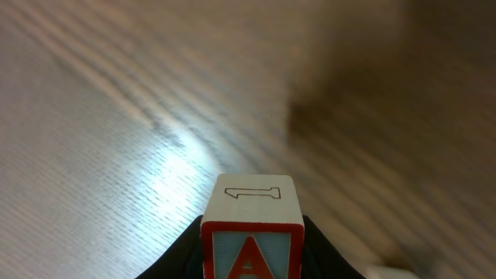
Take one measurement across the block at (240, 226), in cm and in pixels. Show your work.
Real span ≈ 3.0 cm
Endpoints: (201, 226), (303, 226)
Span in pixels = 303 - 201 = 102 px
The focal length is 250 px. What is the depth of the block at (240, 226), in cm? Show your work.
Distance from the camera = focal length * real span / span in pixels = 250 * 3.0 / 102 = 7.4 cm
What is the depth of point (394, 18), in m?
0.139
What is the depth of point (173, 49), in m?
0.153
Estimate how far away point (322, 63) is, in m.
0.147
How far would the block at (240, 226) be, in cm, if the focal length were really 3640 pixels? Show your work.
Distance from the camera = focal length * real span / span in pixels = 3640 * 3.0 / 102 = 107.1 cm
